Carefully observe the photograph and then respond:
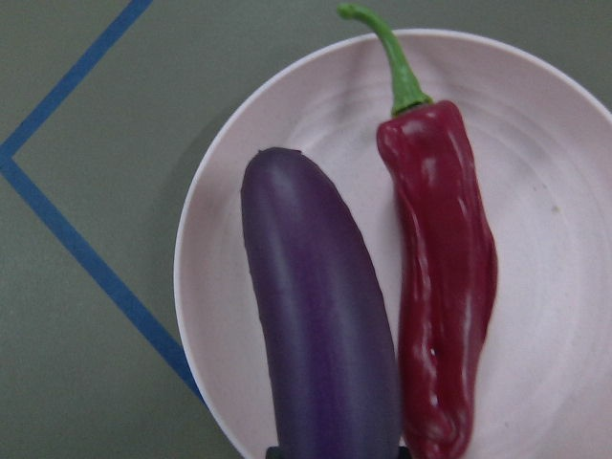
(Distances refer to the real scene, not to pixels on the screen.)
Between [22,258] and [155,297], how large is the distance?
0.079m

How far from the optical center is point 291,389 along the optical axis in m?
0.126

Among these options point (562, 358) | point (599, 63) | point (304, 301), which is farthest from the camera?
point (599, 63)

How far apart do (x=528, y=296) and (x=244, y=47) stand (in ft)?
0.597

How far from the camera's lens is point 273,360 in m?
0.133

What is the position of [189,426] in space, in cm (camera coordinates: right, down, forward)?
(-5.6, 9.4, 21.3)

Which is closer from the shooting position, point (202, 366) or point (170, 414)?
point (202, 366)

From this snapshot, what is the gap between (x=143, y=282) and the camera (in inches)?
8.83

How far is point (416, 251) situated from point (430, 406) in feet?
0.192

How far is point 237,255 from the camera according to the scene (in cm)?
21.1

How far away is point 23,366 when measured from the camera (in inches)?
9.02

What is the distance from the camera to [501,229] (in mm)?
195

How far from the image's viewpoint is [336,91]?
0.203 metres

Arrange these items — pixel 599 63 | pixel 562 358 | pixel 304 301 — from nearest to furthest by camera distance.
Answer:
pixel 304 301 → pixel 562 358 → pixel 599 63

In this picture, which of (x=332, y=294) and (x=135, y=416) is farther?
(x=135, y=416)

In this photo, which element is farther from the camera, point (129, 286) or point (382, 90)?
point (129, 286)

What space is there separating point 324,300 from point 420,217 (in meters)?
0.063

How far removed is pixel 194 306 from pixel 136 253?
0.054m

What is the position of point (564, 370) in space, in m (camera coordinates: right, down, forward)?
(0.105, 0.057, 0.180)

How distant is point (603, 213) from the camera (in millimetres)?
180

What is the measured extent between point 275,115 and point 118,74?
0.101 metres

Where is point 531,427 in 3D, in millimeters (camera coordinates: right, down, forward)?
(91, 79, 178)

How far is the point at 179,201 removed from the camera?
22.6 centimetres
